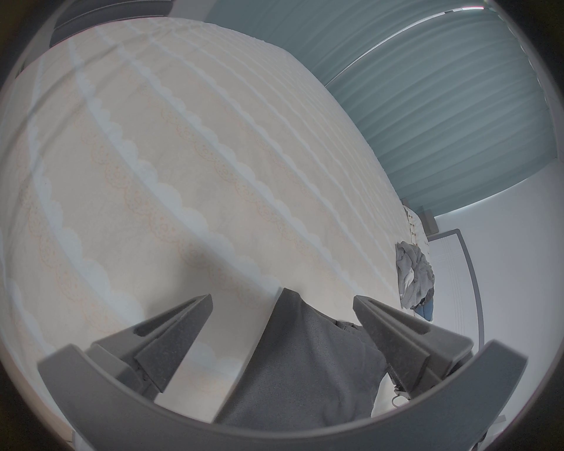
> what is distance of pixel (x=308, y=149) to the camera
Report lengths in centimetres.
25.2cm
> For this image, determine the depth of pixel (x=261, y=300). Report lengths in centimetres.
12.3cm
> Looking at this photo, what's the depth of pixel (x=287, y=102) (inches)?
10.7in
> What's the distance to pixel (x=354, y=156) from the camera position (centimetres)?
45.1cm
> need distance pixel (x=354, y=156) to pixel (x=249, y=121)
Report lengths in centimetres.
40.6cm
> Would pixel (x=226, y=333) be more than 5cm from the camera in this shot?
Yes
